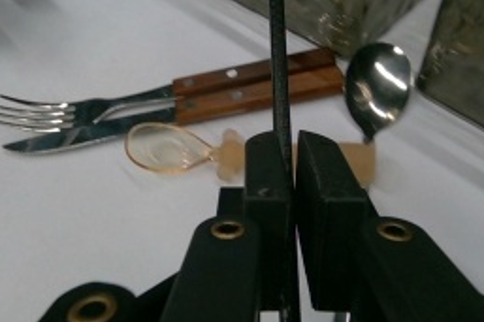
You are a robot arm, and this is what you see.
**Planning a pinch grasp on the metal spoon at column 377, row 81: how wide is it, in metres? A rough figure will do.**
About 0.03 metres.

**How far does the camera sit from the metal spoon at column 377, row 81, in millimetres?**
216 millimetres from the camera.

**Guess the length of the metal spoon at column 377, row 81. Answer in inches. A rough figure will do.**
My estimate is 2 inches.

